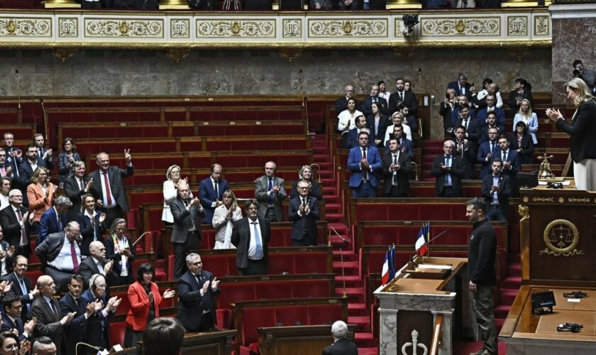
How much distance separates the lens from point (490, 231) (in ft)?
42.4

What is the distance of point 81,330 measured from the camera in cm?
1244

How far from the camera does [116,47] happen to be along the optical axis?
86.1 ft

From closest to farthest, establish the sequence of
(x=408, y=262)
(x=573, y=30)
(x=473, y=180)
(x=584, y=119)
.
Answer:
1. (x=584, y=119)
2. (x=408, y=262)
3. (x=473, y=180)
4. (x=573, y=30)

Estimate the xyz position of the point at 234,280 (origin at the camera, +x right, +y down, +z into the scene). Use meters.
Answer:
(-0.44, 0.72, 15.45)

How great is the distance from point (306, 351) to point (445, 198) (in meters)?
4.52

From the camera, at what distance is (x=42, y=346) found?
910 centimetres

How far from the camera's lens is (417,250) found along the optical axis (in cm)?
1468

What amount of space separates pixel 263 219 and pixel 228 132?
20.6 feet

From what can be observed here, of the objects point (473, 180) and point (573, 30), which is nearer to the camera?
point (473, 180)

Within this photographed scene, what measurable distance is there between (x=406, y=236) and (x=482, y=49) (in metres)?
10.3

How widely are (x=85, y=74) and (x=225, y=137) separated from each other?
18.4 ft

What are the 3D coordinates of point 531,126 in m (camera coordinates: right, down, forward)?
(2.19, -0.48, 20.78)

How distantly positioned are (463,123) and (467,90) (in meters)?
2.62

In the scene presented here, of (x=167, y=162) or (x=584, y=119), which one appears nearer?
(x=584, y=119)

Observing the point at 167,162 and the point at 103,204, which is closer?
the point at 103,204

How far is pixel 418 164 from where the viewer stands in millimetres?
20750

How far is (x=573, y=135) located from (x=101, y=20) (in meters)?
14.8

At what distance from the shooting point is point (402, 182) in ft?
61.1

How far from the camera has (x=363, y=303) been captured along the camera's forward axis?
16.5 m

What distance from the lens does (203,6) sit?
2692 cm

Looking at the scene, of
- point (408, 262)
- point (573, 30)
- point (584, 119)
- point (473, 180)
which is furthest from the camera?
point (573, 30)

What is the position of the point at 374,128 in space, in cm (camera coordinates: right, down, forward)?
(72, -47, 2091)
